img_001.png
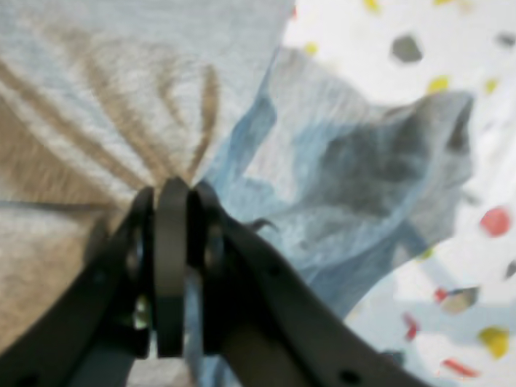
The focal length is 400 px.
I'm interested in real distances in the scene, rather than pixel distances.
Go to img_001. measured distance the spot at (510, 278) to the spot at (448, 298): 2.9 cm
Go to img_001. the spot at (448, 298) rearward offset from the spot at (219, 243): 10.3 cm
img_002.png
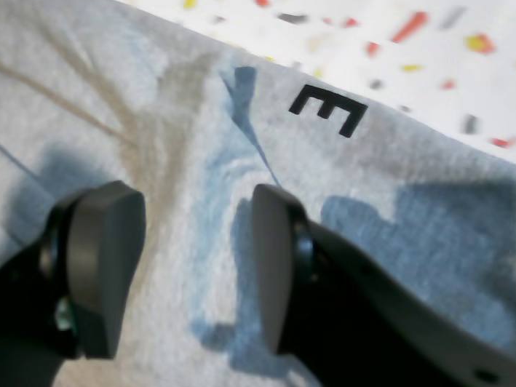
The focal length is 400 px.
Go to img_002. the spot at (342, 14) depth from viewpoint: 26.6 cm
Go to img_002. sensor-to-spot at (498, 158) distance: 23.5 cm
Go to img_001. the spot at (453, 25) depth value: 21.2 cm
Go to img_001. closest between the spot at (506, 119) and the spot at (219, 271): the spot at (219, 271)
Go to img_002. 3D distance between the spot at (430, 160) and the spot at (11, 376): 22.5 cm
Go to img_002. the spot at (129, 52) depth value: 27.3 cm
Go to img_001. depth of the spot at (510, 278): 19.7 cm
